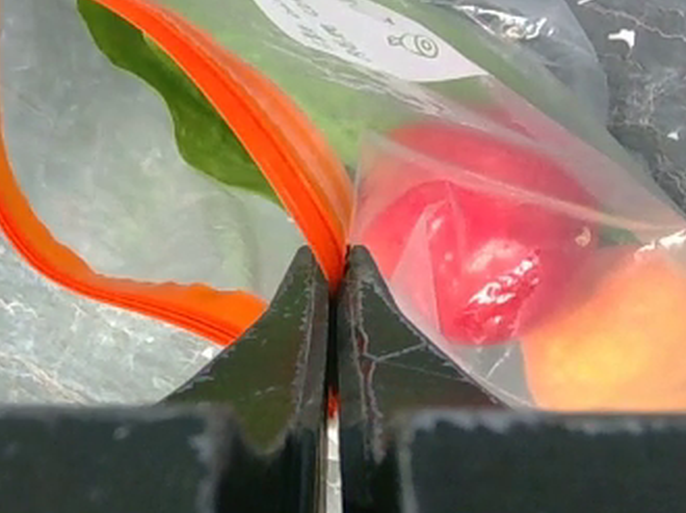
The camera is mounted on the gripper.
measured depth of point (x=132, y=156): 0.383 m
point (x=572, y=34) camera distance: 0.337 m
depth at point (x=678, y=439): 0.035 m
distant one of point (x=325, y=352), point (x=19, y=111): point (x=19, y=111)
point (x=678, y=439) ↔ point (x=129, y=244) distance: 0.370 m
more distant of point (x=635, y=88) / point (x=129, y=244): point (x=129, y=244)
